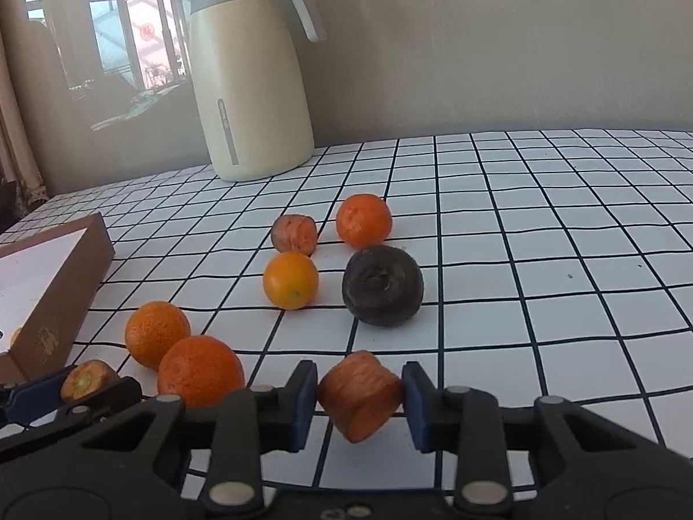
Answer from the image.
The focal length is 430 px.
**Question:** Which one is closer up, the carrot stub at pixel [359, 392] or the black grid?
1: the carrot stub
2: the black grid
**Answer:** 1

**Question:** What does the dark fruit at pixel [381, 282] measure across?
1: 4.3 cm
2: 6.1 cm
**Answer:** 1

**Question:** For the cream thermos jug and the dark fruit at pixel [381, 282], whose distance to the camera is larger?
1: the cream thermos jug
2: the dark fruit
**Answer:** 1

